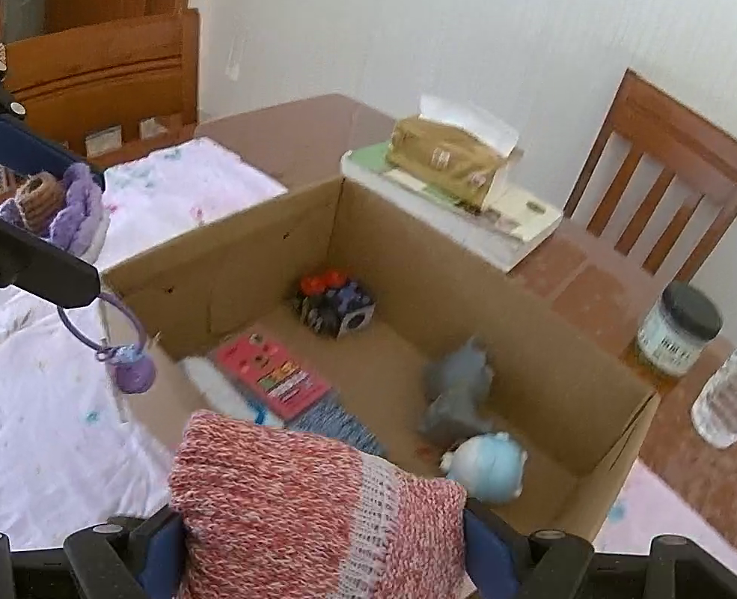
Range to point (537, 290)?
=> Approximately 56.6 centimeters.
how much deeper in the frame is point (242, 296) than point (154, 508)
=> Approximately 10.8 centimeters.
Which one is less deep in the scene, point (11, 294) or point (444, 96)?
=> Point (11, 294).
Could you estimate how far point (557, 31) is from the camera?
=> Approximately 119.7 centimeters.
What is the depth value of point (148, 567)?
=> Approximately 8.7 centimeters.
